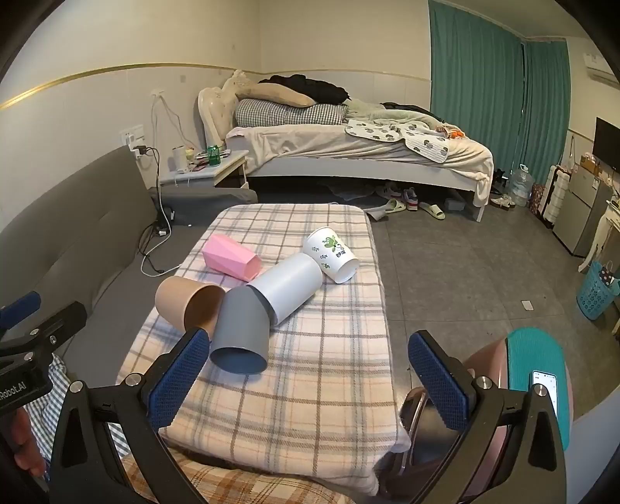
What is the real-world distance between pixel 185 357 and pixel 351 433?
22.4 centimetres

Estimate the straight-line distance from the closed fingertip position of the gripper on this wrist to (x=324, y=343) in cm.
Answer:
20.0

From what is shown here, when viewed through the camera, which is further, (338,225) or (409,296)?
(409,296)

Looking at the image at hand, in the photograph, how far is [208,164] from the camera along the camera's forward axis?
1189 mm

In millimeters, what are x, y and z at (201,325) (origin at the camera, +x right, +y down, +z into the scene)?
(-166, 99, 330)

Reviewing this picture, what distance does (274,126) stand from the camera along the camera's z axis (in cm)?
150.4

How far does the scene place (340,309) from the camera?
35.9 centimetres

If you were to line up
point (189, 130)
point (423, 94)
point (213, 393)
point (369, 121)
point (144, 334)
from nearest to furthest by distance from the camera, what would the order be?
point (213, 393) → point (144, 334) → point (189, 130) → point (369, 121) → point (423, 94)

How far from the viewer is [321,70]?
218.8cm

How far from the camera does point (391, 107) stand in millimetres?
2027

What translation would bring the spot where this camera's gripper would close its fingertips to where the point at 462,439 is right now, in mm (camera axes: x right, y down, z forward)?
(41, 13, -88)

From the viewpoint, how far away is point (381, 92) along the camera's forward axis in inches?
88.96

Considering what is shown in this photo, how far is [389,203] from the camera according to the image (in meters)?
1.685

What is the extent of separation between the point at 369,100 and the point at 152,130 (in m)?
2.424

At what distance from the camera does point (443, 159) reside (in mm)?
1311

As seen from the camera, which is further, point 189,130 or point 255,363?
point 189,130

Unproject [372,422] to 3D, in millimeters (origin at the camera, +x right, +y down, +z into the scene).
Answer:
(71, 184, 220)

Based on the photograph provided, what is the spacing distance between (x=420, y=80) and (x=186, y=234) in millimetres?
3019

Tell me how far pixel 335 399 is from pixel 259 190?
6.193ft

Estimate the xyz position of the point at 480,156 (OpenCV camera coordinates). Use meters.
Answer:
(1.201, -0.733, 1.248)

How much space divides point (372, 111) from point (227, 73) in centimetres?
135.7

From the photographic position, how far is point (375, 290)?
1.264ft

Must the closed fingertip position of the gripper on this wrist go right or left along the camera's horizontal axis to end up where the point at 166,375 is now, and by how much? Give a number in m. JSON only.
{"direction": "left", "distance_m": 0.051}

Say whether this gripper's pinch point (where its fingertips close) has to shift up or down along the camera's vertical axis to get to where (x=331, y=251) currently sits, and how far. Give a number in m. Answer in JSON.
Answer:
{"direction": "up", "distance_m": 0.052}

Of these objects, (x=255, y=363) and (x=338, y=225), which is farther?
(x=338, y=225)

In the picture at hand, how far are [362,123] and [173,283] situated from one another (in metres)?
1.701

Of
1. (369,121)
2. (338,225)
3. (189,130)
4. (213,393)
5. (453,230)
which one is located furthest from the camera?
(369,121)
